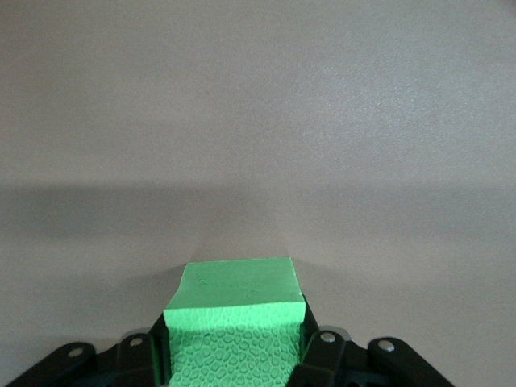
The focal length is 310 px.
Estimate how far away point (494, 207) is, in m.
0.183
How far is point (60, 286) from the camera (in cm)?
18.0
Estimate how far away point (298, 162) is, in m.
0.176
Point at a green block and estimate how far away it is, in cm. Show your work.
Location: (234, 314)
Edge pixels: (166, 323), (302, 321)
Span in pixels = sqrt((302 - 166)^2 + (323 - 321)^2) = 136 px
True span: about 5.5 cm
Depth = focal length * true span / span in pixels = 310 * 5.5 / 136 = 12.5 cm
